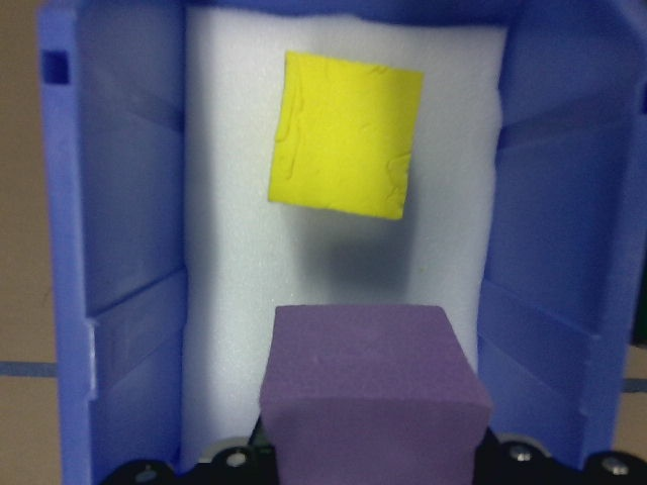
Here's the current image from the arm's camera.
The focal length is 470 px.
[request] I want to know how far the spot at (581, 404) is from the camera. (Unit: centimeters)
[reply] 17.1 centimeters
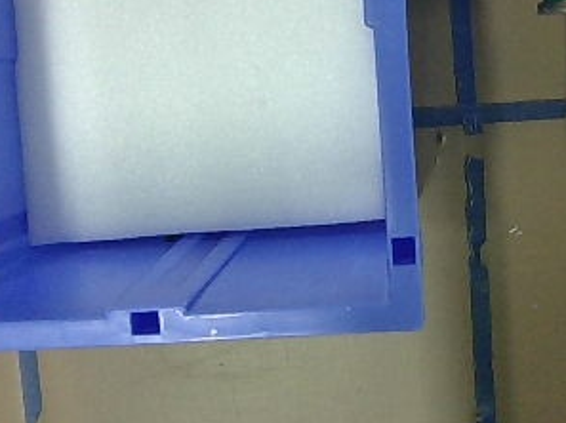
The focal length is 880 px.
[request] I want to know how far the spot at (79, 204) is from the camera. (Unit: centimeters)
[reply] 43.2 centimeters
